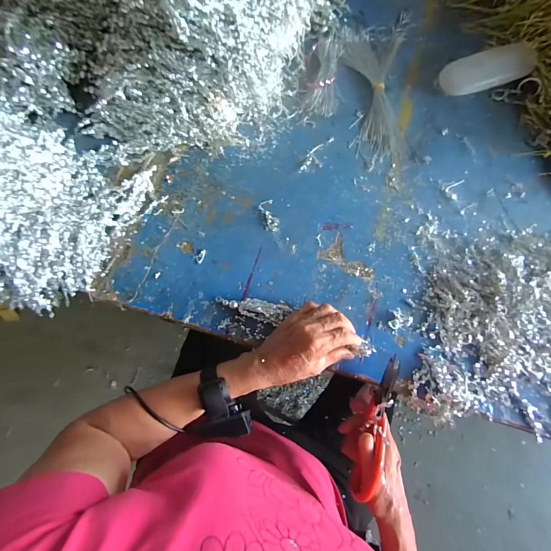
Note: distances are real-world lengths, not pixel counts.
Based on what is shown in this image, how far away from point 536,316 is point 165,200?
1.794ft

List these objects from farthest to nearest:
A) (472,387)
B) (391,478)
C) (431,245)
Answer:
(431,245), (472,387), (391,478)

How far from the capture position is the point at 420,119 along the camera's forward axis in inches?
20.21

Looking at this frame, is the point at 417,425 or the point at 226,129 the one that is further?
the point at 417,425

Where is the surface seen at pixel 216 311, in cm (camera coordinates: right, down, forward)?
(-8.2, 5.0, 42.1)

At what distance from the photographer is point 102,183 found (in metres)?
0.46

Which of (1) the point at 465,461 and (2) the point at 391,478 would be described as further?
(1) the point at 465,461

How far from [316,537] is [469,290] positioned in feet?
1.15

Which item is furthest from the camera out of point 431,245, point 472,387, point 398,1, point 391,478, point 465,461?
point 465,461

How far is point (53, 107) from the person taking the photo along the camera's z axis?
0.48m

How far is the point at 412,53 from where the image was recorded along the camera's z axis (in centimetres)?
54.0

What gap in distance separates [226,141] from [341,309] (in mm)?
320

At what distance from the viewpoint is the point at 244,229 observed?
45.9 centimetres

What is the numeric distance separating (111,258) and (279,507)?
1.241 feet

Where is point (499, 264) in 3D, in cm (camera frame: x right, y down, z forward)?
(31.5, -1.5, 42.8)

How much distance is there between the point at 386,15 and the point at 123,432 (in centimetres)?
80.6

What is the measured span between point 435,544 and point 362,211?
1.11 meters

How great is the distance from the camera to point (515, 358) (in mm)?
402

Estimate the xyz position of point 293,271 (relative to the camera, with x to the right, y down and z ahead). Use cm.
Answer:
(2.6, -0.6, 44.3)

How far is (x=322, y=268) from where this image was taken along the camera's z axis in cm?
44.3

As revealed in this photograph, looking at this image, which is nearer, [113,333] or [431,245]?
[431,245]

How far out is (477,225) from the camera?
0.46m

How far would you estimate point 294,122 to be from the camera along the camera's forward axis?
0.51m
